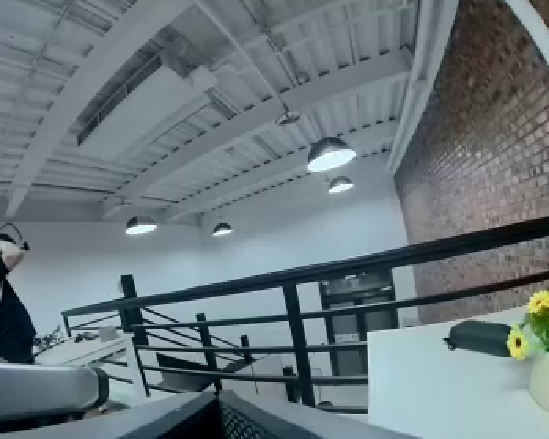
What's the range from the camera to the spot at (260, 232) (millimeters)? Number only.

6081

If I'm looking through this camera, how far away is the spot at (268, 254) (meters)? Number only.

6.045

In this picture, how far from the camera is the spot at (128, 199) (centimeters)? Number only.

367.2

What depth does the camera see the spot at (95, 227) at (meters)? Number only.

3.728

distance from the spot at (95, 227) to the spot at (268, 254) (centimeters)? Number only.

405.9

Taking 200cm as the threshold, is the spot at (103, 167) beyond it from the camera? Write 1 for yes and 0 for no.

1

